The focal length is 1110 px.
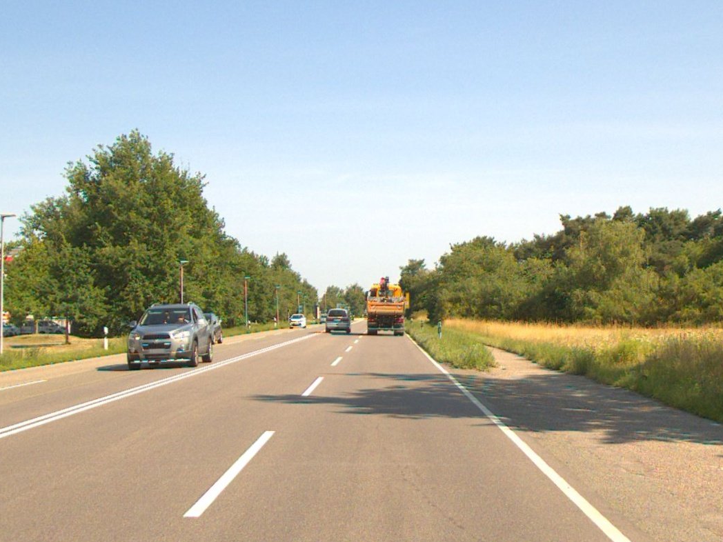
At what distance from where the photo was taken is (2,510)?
8504mm

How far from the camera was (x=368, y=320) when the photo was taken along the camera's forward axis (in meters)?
73.8

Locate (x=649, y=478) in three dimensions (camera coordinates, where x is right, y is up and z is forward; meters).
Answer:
(2.82, -1.94, 10.76)

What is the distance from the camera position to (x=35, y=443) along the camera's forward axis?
1278 centimetres

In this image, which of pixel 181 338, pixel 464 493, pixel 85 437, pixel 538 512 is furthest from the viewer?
pixel 181 338

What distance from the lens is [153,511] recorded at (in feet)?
28.0

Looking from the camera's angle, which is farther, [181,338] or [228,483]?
[181,338]

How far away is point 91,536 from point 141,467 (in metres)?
3.39

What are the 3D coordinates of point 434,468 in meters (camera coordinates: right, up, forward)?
(0.72, -1.87, 10.95)

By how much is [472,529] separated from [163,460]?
4.60 m

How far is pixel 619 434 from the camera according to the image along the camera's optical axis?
580 inches

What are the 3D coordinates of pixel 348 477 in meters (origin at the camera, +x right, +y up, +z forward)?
(-0.12, -1.84, 10.38)

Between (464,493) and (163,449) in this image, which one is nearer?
(464,493)

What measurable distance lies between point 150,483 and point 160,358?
70.2ft

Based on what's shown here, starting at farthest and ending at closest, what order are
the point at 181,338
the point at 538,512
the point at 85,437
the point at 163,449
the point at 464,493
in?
the point at 181,338, the point at 85,437, the point at 163,449, the point at 464,493, the point at 538,512

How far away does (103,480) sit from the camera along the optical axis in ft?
33.6

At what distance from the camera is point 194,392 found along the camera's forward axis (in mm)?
21091

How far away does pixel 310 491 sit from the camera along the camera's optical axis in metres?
9.63

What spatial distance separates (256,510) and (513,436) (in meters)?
5.92

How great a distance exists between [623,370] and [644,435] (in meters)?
12.6

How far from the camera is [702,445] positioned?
1380cm

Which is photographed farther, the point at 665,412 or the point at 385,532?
the point at 665,412

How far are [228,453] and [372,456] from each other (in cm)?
159
